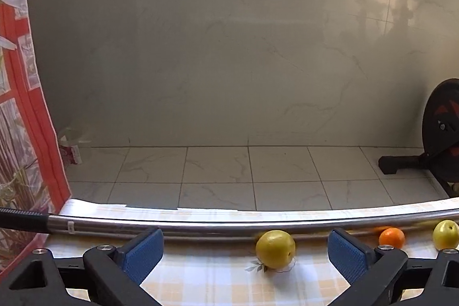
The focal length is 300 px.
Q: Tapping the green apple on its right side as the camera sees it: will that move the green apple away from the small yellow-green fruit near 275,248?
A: no
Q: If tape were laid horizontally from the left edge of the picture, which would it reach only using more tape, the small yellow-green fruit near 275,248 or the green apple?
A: the green apple
